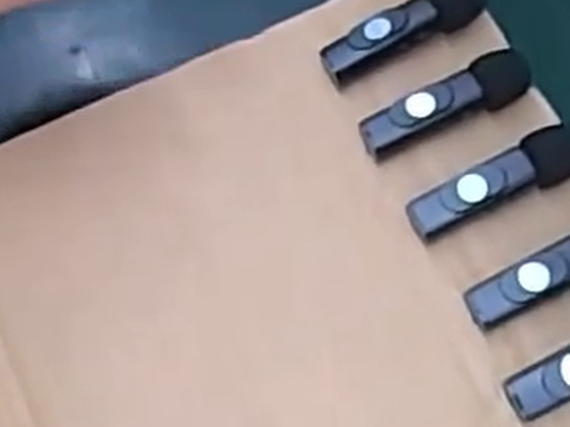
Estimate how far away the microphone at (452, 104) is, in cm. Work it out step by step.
Opposite edges: (364, 146), (526, 64)
Real size across the line of sight ≈ 6.6 cm
Size in pixels = √((526 − 364)² + (146 − 64)²) = 182 px
Focal length ≈ 1090 px
Depth = focal length × real size / size in pixels = 1090 × 6.6 / 182 = 39.5 cm
